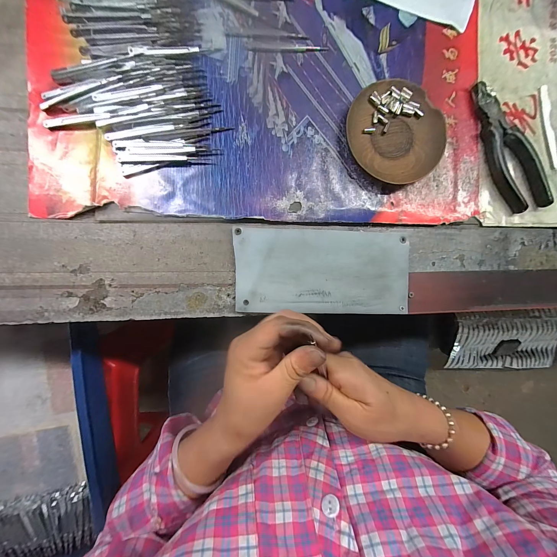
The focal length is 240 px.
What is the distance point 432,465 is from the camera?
9.01 inches

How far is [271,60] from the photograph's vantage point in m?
0.275

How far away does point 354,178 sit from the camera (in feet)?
0.937

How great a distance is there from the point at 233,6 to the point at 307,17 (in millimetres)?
83

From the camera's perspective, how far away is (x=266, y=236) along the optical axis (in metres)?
0.269

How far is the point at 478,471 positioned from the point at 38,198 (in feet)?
1.741

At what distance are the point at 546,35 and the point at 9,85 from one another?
2.035 ft

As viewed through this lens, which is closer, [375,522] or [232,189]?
[375,522]

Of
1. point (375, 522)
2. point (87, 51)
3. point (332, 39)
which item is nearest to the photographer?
point (375, 522)

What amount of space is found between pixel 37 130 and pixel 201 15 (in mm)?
211

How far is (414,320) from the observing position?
0.408 metres

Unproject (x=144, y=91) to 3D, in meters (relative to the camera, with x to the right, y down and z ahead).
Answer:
(-0.136, -0.190, 0.248)

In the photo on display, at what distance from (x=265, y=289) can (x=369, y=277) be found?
4.76 inches

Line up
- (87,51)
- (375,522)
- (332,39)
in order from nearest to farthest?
(375,522) < (87,51) < (332,39)

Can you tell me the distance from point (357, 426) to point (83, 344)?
0.394 metres

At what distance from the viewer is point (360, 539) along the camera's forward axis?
0.596 feet

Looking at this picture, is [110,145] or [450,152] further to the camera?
[450,152]

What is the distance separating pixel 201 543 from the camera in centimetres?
17.7

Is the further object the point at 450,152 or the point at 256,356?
the point at 450,152

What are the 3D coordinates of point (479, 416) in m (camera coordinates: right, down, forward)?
(0.230, 0.158, 0.279)

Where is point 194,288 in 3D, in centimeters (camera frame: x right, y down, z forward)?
(-9.3, 1.1, 26.9)

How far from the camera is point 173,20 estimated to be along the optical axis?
0.815ft

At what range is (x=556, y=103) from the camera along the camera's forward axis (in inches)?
12.05
